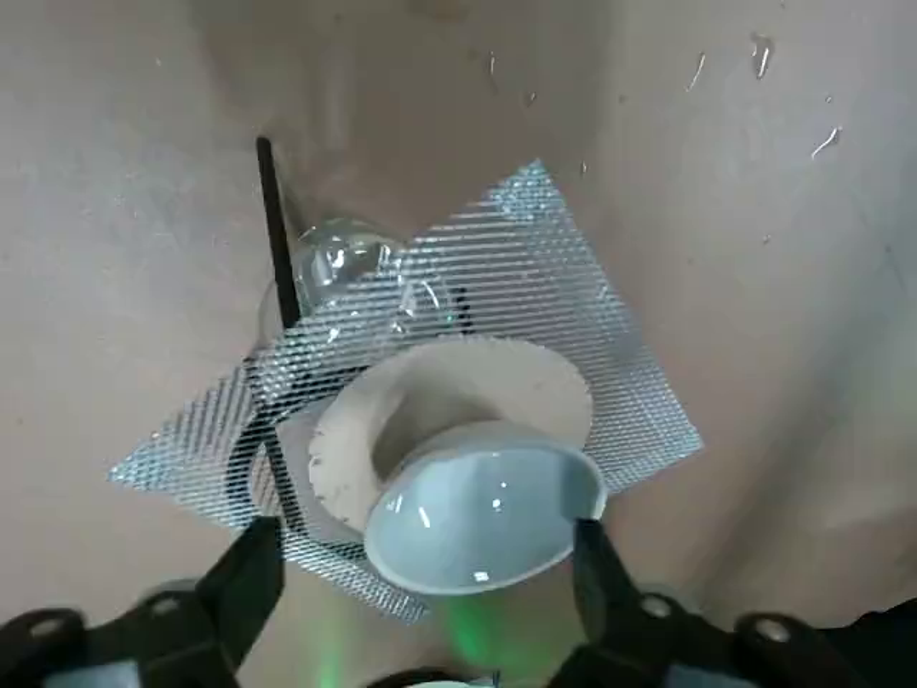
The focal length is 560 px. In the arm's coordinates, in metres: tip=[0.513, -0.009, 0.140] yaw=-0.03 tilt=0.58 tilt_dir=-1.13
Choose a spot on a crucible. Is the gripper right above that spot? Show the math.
Crucible: at (480, 516)
Going straight down, the gripper lands at: (431, 532)
Gap right in the picture ≈ 0.013 m
Gap up in the picture ≈ 0.010 m
Picture right, in the arm's axes = (cos(yaw), sin(yaw)) = (cos(-0.03), sin(-0.03)) = (1.000, -0.030)
Picture up, in the arm's axes = (-sin(yaw), cos(yaw)) = (0.030, 1.000)
Move = gap right · picture right + gap up · picture up = 0.013 · (1.000, -0.030) + 0.010 · (0.030, 1.000) = (0.013, 0.010) m
Target = tip + move = (0.513, -0.009) + (0.013, 0.010) = (0.526, 0.001) m
Length of the move = √(0.013² + 0.010²) = 0.016 m
Lined up (within 0.02 m)? 0.016 < 0.02, so yes
